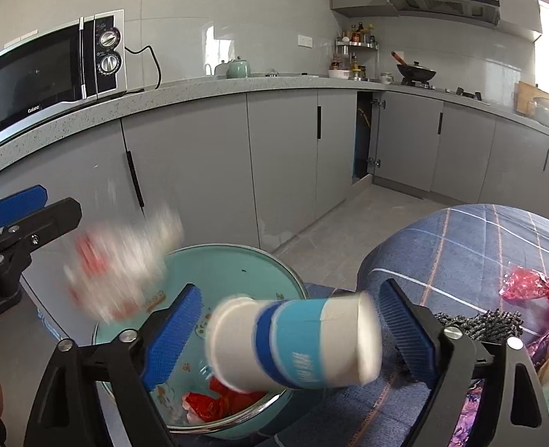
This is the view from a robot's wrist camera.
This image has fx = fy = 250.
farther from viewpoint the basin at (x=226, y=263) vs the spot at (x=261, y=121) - The spot at (x=261, y=121).
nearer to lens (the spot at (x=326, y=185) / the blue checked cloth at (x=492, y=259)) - The blue checked cloth at (x=492, y=259).
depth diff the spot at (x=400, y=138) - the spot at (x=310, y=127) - 52.8 centimetres.
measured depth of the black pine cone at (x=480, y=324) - 12.1 centimetres.
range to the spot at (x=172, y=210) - 66.1 centimetres.
